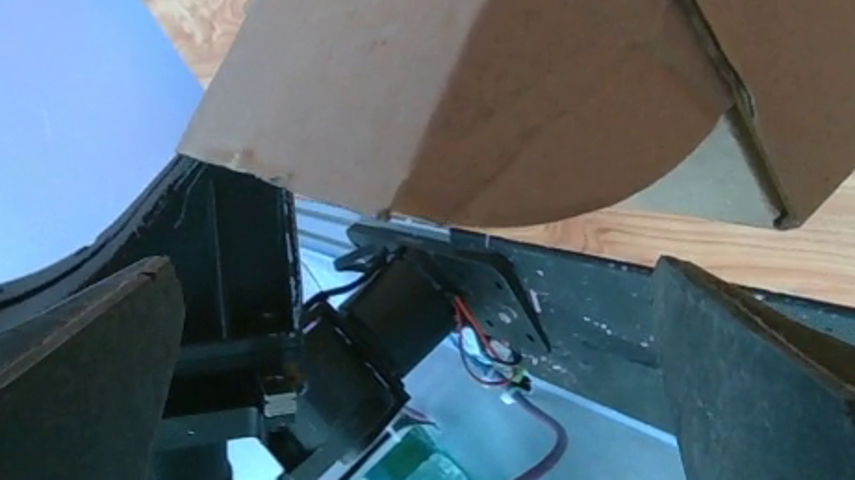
The gripper must shift which way to line up with the box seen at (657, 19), left or right?
Answer:
Right
